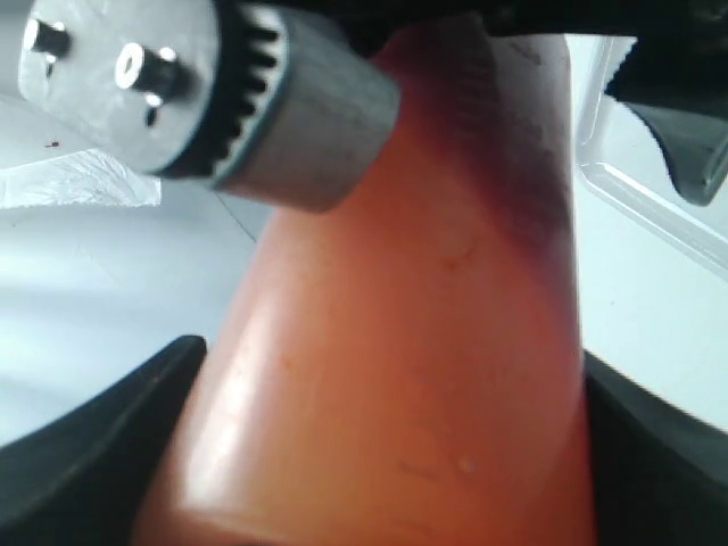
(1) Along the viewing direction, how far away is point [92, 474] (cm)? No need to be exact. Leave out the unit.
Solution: 8
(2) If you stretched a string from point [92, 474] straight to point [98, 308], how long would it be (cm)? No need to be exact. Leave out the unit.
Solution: 95
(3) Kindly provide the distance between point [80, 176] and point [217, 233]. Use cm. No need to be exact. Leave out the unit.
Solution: 25
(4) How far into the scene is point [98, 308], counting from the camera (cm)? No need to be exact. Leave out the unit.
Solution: 93
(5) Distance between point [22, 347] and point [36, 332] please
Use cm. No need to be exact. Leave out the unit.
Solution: 3
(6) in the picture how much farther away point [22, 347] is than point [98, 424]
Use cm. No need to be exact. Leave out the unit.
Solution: 80
